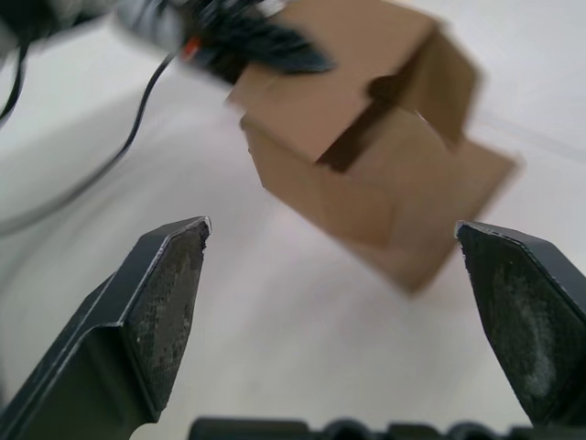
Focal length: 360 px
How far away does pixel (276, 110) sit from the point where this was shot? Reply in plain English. Estimated at 7.4 in.
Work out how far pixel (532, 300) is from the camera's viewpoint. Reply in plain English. Maybe 2.7 in.
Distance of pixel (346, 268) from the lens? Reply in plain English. Looks like 8.6 in.
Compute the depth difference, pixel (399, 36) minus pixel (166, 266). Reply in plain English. It's 4.4 in deeper.
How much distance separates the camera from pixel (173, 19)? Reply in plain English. Approximately 8.1 in.
